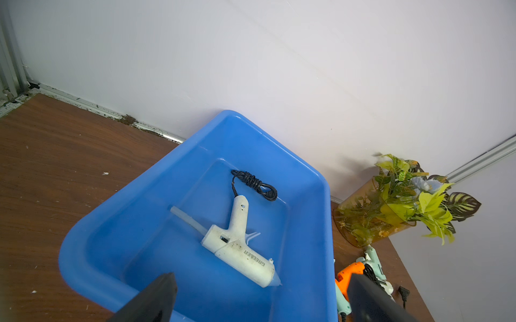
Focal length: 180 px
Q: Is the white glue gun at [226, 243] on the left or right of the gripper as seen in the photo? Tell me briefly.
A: Looks like left.
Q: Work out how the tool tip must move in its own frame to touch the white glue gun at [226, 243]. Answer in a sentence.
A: Move 5.4 cm left, 15.2 cm down and 16.6 cm forward.
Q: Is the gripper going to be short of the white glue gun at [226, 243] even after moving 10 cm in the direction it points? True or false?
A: True.
